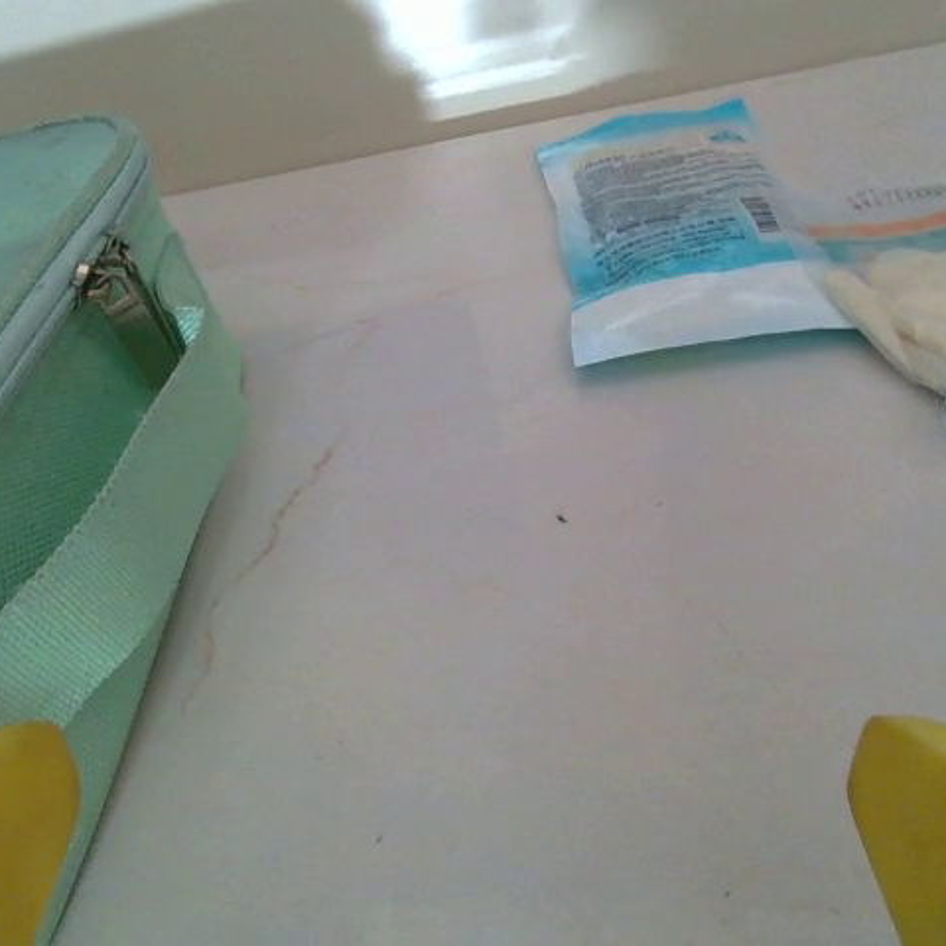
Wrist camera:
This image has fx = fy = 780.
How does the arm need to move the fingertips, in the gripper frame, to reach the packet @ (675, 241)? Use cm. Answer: Approximately 7 centimetres to the right, 3 centimetres up and 20 centimetres forward.
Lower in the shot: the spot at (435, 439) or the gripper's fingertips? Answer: In the shot, the gripper's fingertips appear lower than the spot at (435, 439).
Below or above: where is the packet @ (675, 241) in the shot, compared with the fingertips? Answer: In the shot, the packet @ (675, 241) is above the fingertips.
